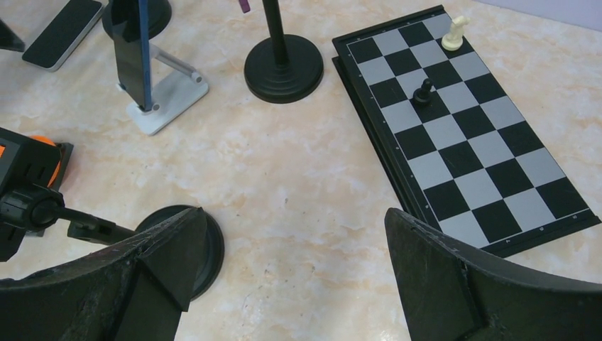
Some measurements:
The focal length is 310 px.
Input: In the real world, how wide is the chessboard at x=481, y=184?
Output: approximately 167 millimetres
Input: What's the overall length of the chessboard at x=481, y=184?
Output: approximately 315 millimetres
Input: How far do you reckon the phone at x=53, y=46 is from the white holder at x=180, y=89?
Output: approximately 248 millimetres
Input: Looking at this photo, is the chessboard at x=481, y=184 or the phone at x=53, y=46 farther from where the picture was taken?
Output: the phone
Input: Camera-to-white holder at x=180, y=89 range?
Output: approximately 439 millimetres
